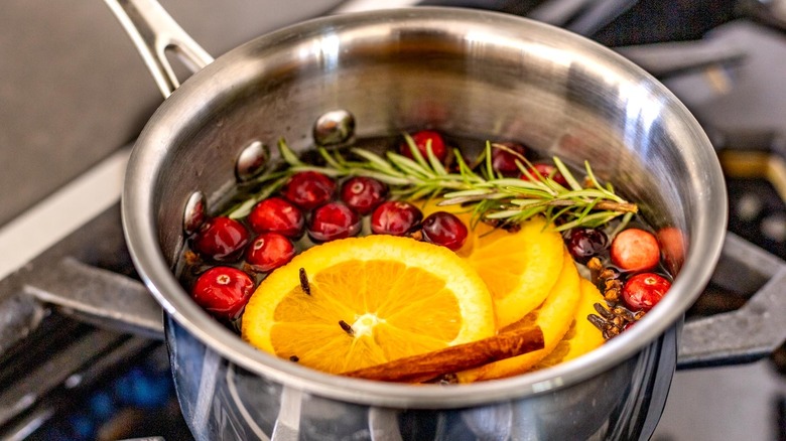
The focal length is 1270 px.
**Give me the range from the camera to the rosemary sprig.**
406 mm

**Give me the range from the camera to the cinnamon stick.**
338 mm

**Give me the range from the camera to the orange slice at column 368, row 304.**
359 mm

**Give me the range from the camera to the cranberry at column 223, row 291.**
373 mm

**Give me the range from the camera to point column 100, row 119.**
494 mm

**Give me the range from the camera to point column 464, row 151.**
443 mm

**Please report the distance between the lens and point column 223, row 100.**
389 mm

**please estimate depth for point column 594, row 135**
413 mm

